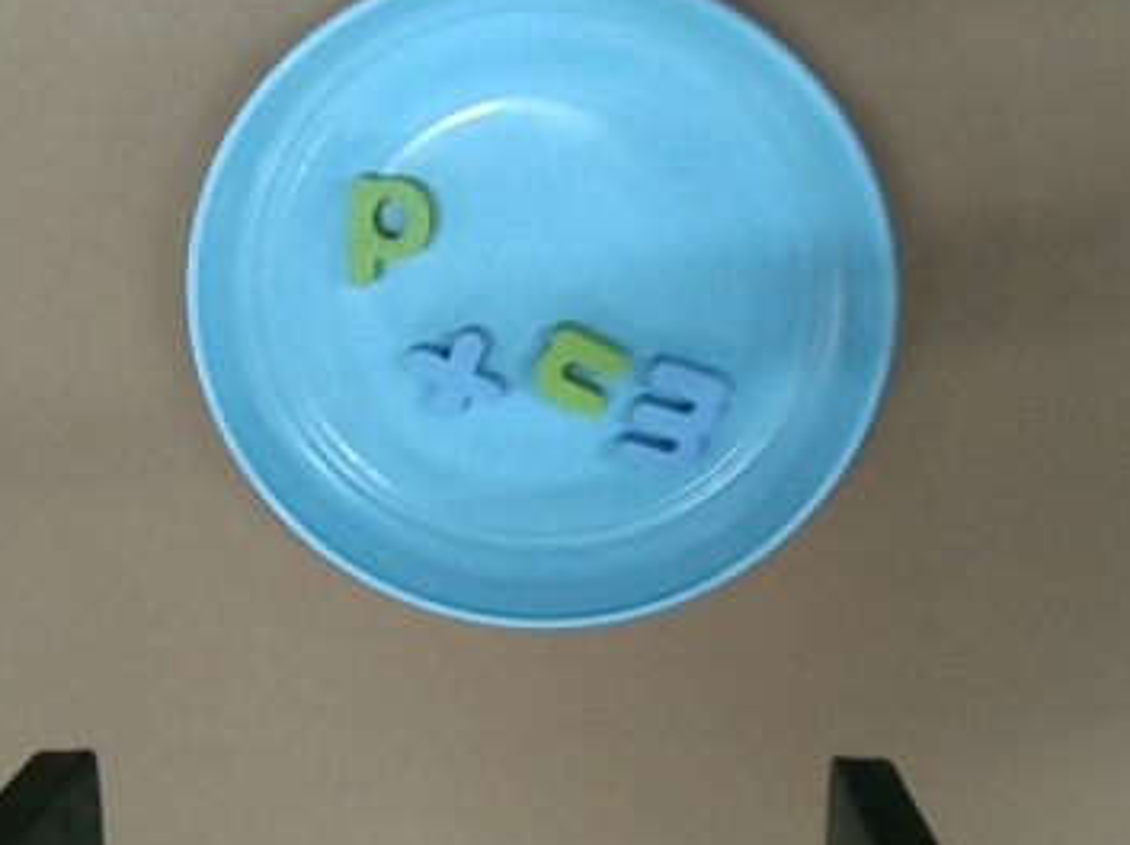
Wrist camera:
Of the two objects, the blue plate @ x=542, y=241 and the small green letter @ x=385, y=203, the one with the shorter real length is the small green letter.
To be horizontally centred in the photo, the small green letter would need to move right.
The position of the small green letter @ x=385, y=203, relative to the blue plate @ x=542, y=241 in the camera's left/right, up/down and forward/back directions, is 45 mm left, 11 mm up and 3 mm back.
